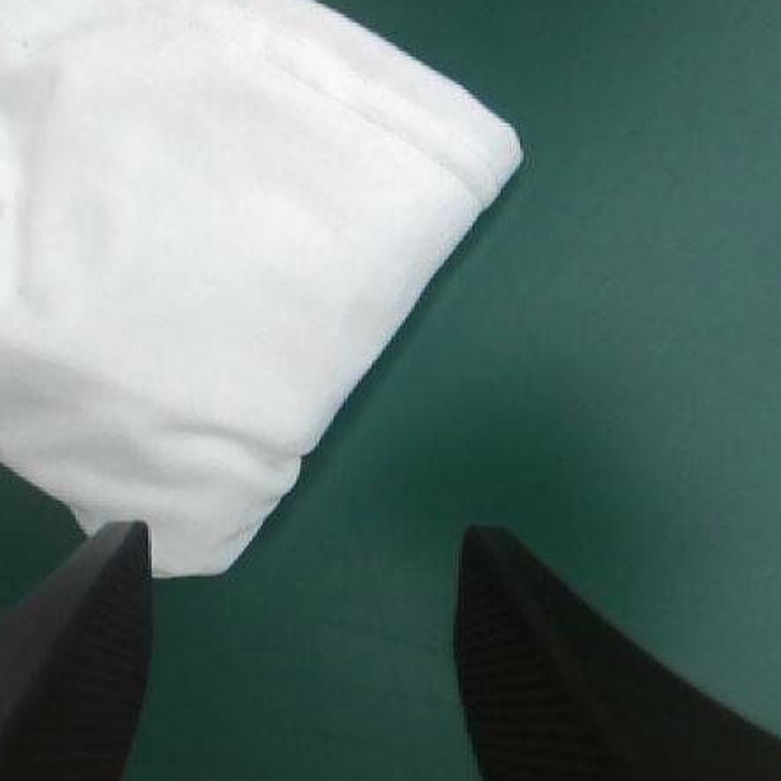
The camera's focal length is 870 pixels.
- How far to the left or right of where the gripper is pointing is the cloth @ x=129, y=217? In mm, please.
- About 43 mm left.
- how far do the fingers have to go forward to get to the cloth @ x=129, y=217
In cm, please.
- 11.7 cm from the fingertips.
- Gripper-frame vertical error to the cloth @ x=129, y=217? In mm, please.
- You'd move 28 mm up.
